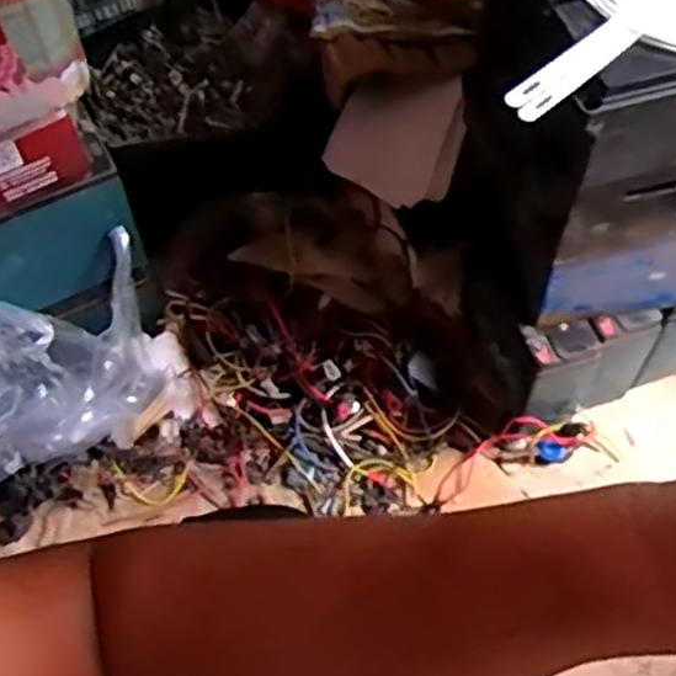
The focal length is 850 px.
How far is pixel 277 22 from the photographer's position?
99.0 cm

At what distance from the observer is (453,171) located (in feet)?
3.047

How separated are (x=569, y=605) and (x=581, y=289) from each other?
62.9 cm

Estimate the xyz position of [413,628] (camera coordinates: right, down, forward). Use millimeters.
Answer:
(24, 94, 277)

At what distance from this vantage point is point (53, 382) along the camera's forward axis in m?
0.915

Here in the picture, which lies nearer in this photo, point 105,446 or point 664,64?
point 664,64

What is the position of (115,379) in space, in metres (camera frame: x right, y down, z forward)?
(-0.246, 0.046, 0.929)

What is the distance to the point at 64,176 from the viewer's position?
773mm

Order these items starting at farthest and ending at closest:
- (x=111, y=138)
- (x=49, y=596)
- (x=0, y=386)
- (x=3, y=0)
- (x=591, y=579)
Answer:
(x=111, y=138) → (x=0, y=386) → (x=3, y=0) → (x=49, y=596) → (x=591, y=579)

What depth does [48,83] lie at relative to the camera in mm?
645

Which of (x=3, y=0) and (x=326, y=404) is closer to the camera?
(x=3, y=0)

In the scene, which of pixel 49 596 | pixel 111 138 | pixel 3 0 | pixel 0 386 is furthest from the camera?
pixel 111 138

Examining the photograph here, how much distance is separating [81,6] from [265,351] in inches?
18.79

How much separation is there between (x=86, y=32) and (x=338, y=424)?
57.3 centimetres

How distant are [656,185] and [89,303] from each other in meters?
0.583

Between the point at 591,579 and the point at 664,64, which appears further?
the point at 664,64

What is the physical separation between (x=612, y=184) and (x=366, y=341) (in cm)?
37.5

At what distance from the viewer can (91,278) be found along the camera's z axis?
91.9 cm

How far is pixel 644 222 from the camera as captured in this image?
76.0cm

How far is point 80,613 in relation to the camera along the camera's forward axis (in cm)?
30.7

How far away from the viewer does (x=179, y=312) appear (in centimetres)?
101.5

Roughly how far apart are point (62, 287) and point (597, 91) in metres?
0.586

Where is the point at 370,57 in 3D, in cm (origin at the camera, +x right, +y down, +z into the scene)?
(3.4, -30.2, 91.8)
